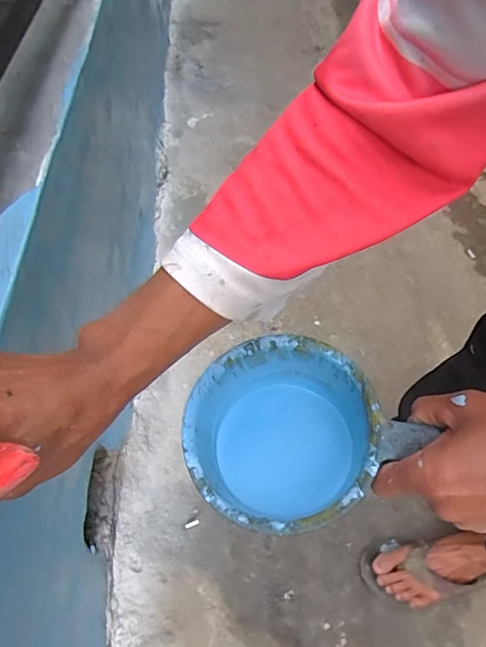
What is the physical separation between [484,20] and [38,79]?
2.063 ft

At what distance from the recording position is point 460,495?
10.85 inches

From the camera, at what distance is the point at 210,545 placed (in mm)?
851

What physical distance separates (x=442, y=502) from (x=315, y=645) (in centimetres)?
65.1

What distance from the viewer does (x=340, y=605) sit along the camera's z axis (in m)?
0.806

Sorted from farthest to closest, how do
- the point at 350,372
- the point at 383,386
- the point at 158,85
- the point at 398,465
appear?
1. the point at 158,85
2. the point at 383,386
3. the point at 350,372
4. the point at 398,465

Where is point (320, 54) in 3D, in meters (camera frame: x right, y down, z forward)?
(0.369, -1.281, 2.218)

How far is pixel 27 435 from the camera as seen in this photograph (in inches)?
9.14

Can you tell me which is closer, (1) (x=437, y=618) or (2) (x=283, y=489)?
(2) (x=283, y=489)

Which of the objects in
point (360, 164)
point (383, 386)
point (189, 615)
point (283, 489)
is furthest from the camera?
point (383, 386)

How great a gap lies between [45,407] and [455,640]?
86.1cm

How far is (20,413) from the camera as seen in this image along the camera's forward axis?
0.233 meters

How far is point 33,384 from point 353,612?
784 millimetres

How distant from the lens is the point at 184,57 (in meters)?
2.049

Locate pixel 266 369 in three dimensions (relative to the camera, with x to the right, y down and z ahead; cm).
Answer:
(2.0, 4.0, 40.5)

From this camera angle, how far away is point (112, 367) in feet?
0.869

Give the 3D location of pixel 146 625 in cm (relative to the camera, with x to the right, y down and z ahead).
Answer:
(-15.8, 49.7, 76.5)

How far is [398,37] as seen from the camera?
0.746ft

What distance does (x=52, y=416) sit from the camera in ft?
0.795

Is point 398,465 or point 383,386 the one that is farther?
point 383,386

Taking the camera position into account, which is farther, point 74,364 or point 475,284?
point 475,284

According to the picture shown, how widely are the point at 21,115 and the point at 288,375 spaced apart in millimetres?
474
